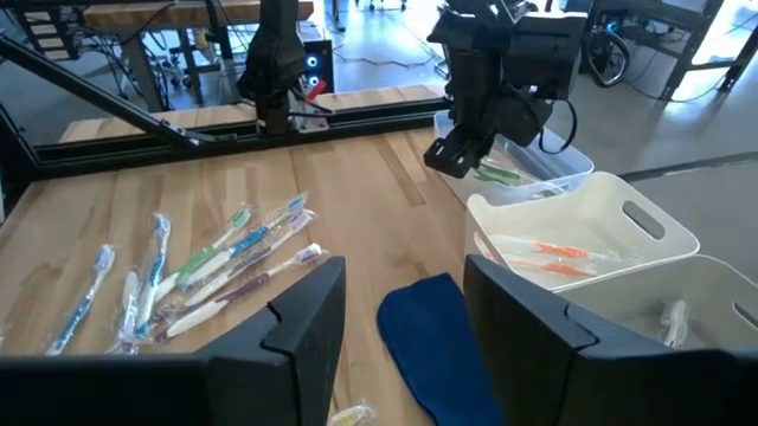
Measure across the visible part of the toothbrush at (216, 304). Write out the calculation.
True size ≈ 18.5 cm
Edges: (157, 337), (321, 248)
Apparent size = √((321 − 157)² + (337 − 248)²) = 187 px
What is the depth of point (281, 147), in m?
0.64
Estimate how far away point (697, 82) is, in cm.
289.0
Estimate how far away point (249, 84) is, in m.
0.58
